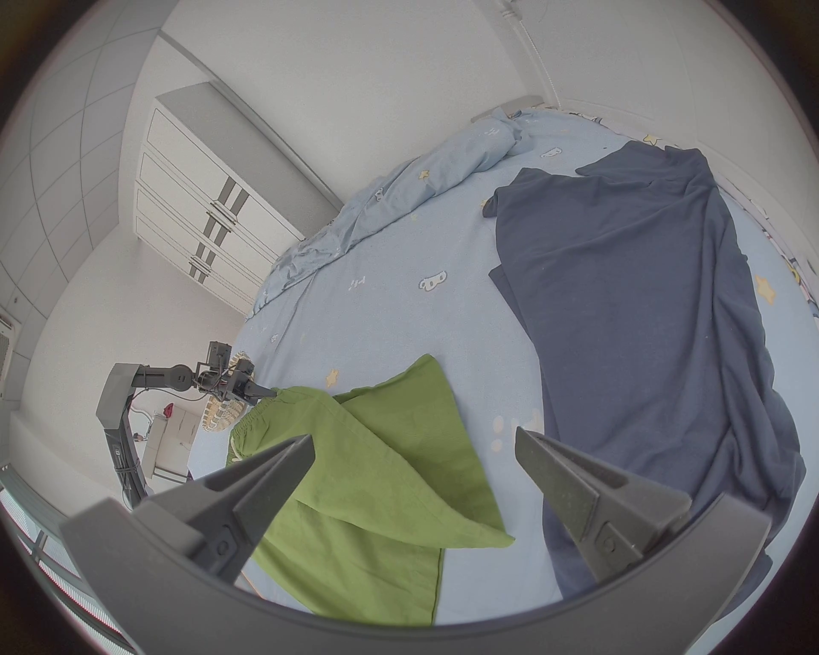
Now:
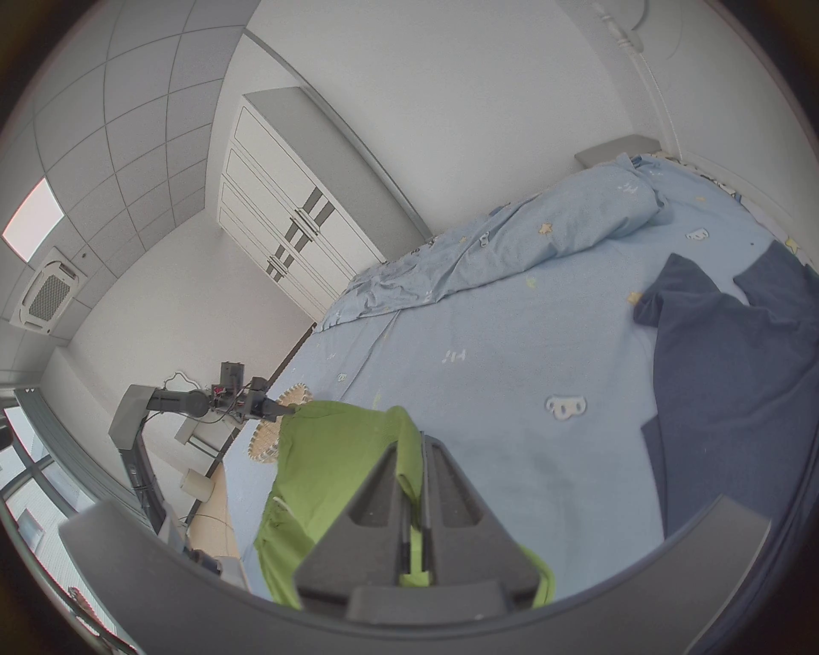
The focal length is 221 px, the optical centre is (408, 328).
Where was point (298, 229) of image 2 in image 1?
[216, 222]
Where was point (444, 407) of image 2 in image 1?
[350, 317]
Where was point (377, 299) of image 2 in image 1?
[298, 268]
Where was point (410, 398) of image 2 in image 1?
[326, 324]
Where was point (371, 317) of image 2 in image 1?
[294, 285]
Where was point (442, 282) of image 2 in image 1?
[348, 235]
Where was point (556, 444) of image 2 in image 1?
[426, 306]
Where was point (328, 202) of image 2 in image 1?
[242, 190]
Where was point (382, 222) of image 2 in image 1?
[297, 202]
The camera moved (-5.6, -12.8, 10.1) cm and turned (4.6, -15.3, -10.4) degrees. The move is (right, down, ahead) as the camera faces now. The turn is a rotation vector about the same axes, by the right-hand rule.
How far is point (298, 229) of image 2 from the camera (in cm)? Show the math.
In image 1: (216, 222)
Lens distortion: too large to triangulate
Estimated depth ≈ 146.5 cm
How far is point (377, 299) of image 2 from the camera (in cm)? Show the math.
In image 1: (298, 268)
Lens distortion: too large to triangulate
Estimated depth ≈ 87.7 cm
